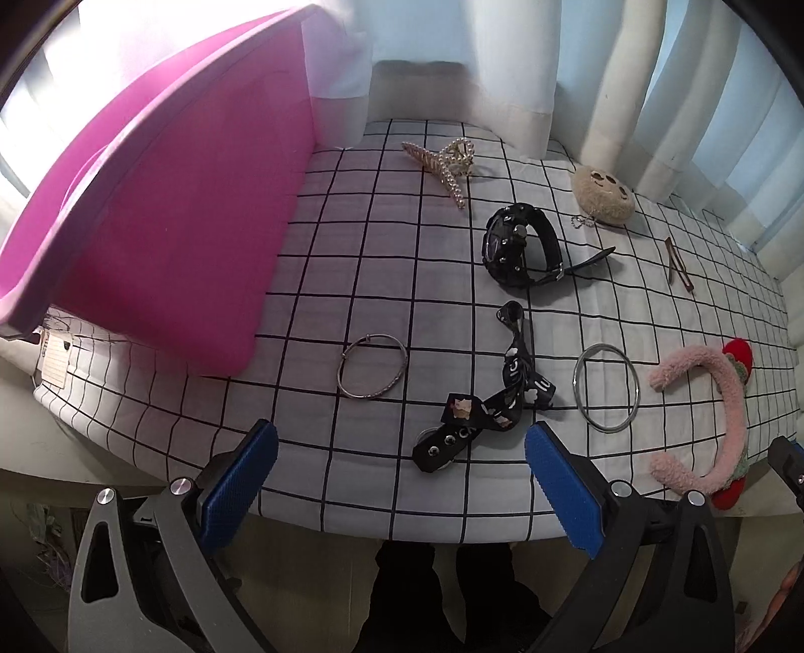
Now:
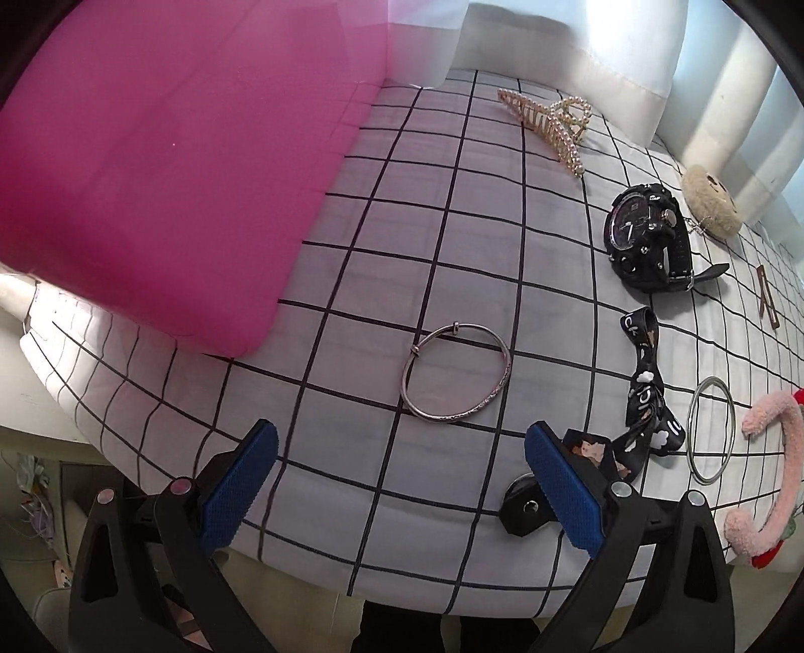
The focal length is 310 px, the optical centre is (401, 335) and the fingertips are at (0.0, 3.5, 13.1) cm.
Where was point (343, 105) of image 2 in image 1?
[281, 178]
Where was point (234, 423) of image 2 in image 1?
[235, 421]
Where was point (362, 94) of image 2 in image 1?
[296, 164]
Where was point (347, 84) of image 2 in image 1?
[282, 158]
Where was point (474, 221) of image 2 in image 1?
[379, 261]
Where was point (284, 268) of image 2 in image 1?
[256, 312]
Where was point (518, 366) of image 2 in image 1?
[414, 358]
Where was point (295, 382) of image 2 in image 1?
[272, 386]
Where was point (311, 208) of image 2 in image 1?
[269, 268]
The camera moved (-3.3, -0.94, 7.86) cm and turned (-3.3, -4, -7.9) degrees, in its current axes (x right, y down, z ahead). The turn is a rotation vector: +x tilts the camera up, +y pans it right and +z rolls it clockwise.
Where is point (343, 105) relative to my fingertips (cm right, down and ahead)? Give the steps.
In image 1: (281, 178)
Lens distortion: too large to triangulate
Depth ~ 15.3 cm
Right of the camera ~ -3.6 cm
Down from the camera ~ -14.5 cm
Offset = (right, down, depth) - fingertips = (-3.6, -14.5, 15.3) - (0.0, 3.5, 13.1) = (-3.6, -18.0, 2.2) cm
Between the fingers? no
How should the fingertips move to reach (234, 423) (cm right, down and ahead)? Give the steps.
In image 1: (235, 421)
Lens distortion: large, but it mostly cancels out here
Without the rotation = (235, 421) rotated by (3.3, 4, 7.9) degrees = (255, 379)
Parallax in y = 379 - 423 = -44 px
Pixels from centre = 379 - 335 = 44 px
Depth = (focal length * move down - pixels from centre * move ahead) / parallax = (310 * (-0.94) - 44 * 7.86) / (-44) = (-291.4 - 345.84) / (-44) = -637.24 / (-44) = 14.5 cm
Right of the camera ~ -9.1 cm
Down from the camera ~ 4.8 cm
Offset = (right, down, depth) - fingertips = (-9.1, 4.8, 14.5) - (0.0, 3.5, 13.1) = (-9.1, 1.3, 1.4) cm
Between the fingers? no
